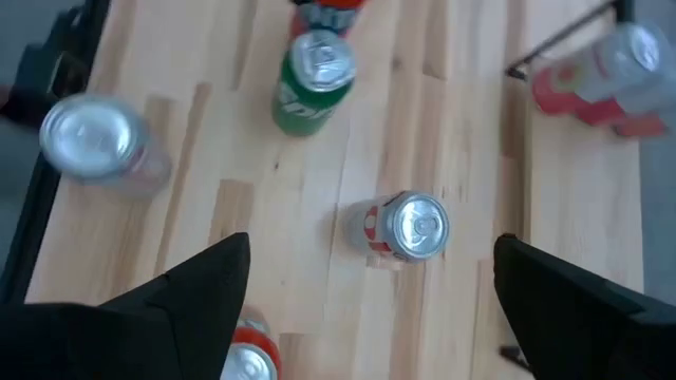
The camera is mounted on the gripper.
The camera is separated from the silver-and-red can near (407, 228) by 29.0cm.
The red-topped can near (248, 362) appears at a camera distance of 23.6cm.
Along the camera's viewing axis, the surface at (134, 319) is 5.6cm out.
